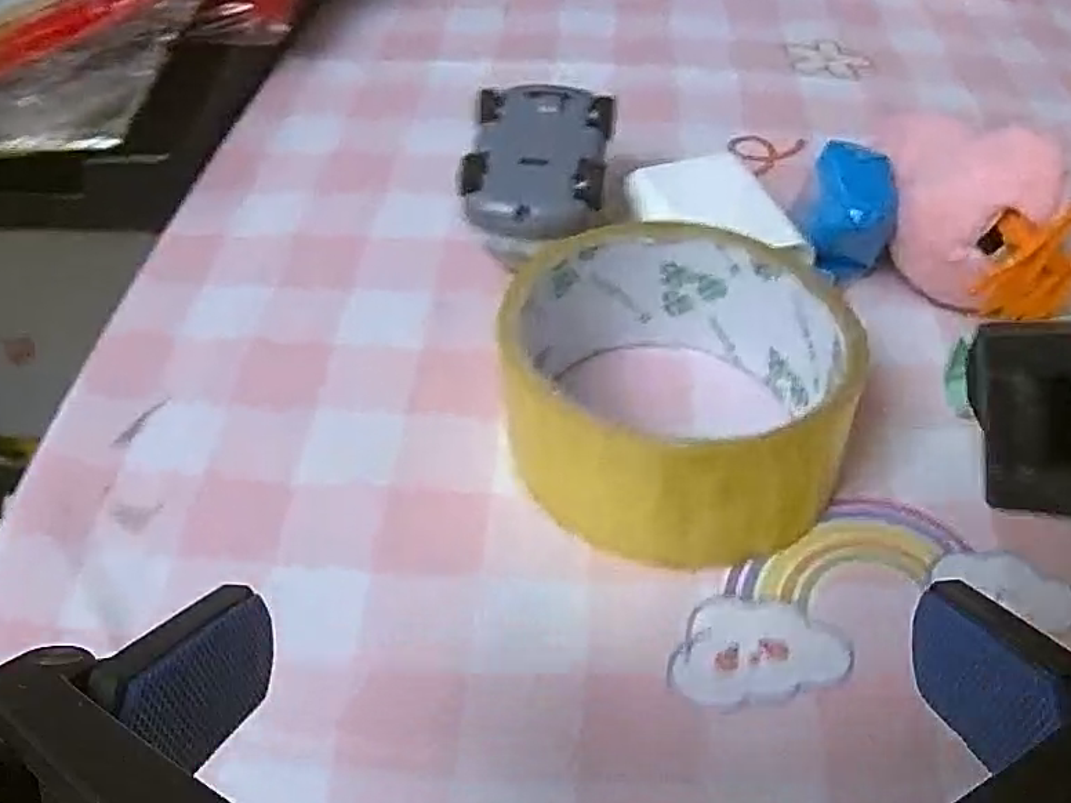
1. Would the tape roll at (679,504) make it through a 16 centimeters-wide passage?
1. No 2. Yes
2.
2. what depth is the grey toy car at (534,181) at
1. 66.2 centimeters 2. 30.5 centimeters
2.
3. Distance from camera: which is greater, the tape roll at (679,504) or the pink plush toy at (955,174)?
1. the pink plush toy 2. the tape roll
1.
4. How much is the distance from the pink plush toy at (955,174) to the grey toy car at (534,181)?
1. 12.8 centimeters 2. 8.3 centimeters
1.
